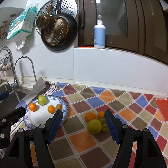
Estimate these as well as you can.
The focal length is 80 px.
Looking through the camera, the blue-and-white plate at (30, 120) is about 0.251 metres away.
Looking through the camera, the point at (57, 134) is about 0.221 metres away.
Looking through the camera, the small yellow-green fruit at (59, 106) is about 0.322 metres away.
Looking through the camera, the green apple at (42, 99) is about 0.333 metres away.
Looking through the camera, the point at (69, 39) is about 0.348 metres away.
Looking through the camera, the point at (105, 102) is about 0.385 metres away.
